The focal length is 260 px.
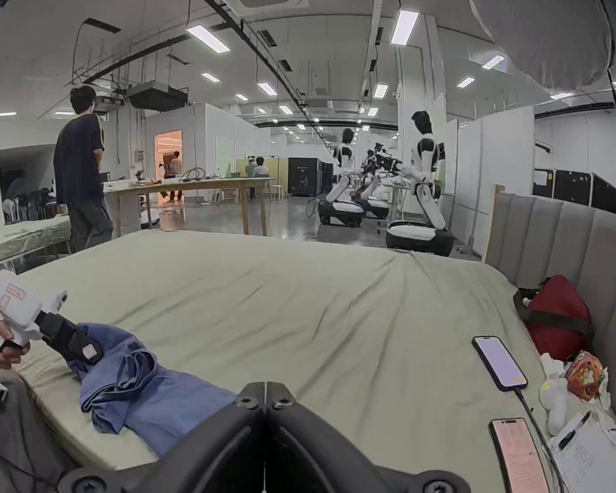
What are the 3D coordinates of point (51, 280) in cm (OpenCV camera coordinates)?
(-93.6, 9.6, 60.3)

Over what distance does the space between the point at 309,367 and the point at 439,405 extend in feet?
0.735

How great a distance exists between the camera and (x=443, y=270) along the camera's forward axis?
0.925m

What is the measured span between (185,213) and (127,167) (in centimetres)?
323.5

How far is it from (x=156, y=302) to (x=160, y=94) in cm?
725.1

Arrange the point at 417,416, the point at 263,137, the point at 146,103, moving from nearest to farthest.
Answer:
1. the point at 417,416
2. the point at 146,103
3. the point at 263,137

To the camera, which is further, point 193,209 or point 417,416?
point 193,209

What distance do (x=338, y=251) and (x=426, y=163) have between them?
1.738 m

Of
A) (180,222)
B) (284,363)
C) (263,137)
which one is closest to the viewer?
(284,363)

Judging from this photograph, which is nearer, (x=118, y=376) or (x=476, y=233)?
(x=118, y=376)

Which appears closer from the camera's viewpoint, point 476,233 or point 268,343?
point 268,343

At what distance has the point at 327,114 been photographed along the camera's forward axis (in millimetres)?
8595

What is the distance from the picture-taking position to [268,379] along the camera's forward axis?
35.3 centimetres

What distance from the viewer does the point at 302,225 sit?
4126 mm

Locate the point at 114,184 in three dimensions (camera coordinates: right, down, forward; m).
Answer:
(-2.111, -0.769, 2.247)

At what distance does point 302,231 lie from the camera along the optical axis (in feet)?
12.096

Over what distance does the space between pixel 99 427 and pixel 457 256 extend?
340.2 cm

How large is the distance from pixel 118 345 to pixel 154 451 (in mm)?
199

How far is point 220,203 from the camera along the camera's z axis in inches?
266.10

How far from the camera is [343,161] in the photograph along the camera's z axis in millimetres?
3762

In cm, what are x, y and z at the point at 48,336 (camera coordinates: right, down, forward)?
(-38.4, 12.3, 22.4)

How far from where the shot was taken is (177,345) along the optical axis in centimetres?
40.1

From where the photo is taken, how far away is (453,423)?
276 mm
